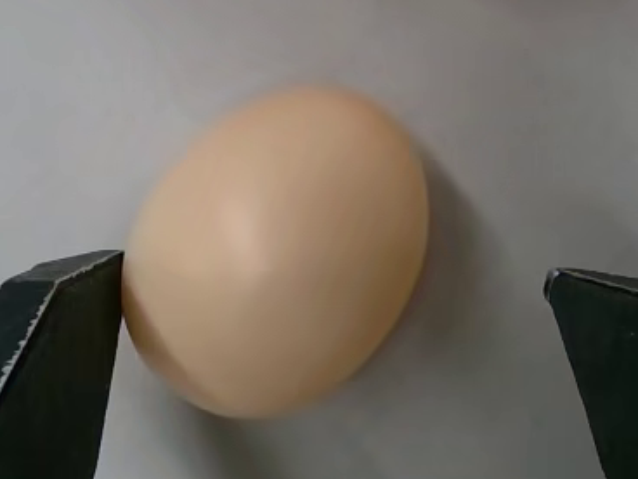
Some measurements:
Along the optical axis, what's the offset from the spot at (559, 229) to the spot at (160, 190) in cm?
around -2.1 centimetres
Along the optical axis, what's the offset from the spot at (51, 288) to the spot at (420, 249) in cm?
around 2.3 centimetres
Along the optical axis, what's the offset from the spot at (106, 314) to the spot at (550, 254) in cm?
around 2.3 centimetres
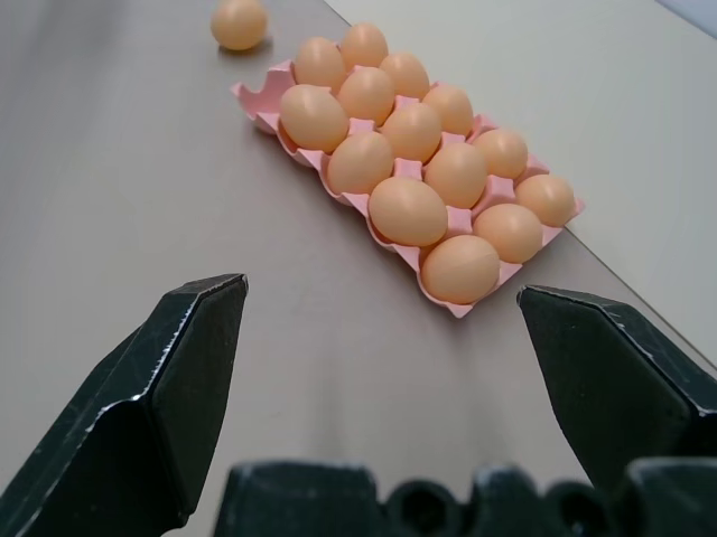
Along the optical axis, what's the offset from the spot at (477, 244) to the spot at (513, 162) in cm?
around 4.5 centimetres
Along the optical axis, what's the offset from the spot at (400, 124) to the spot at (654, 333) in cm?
around -22.7 centimetres
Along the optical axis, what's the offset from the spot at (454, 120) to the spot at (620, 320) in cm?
around -24.2 centimetres
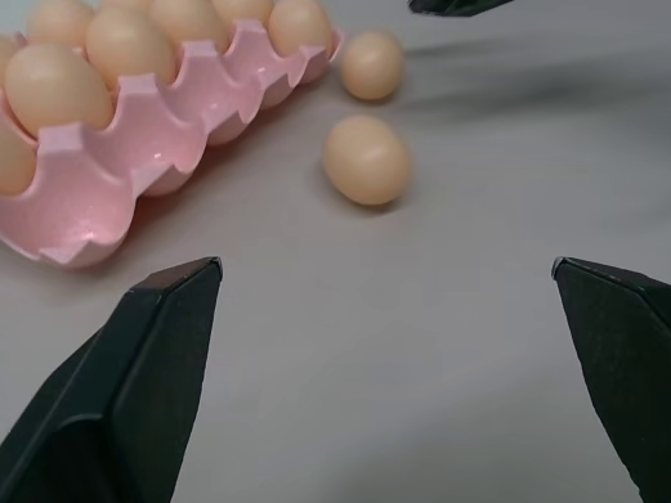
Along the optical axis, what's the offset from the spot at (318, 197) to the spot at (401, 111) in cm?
around 6.1 centimetres
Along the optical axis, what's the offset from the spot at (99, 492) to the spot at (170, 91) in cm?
around 18.0 centimetres
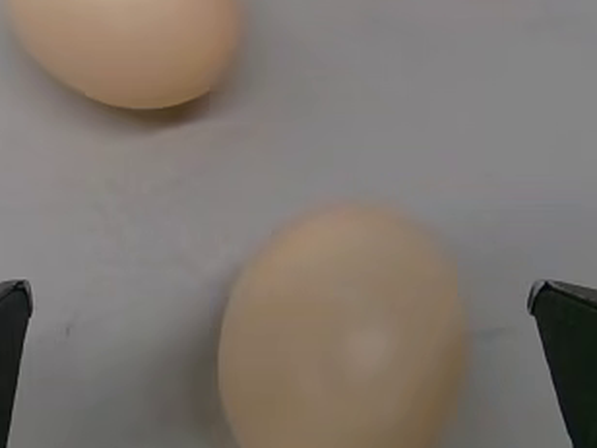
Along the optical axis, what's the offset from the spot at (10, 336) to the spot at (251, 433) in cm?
around 2.1 centimetres
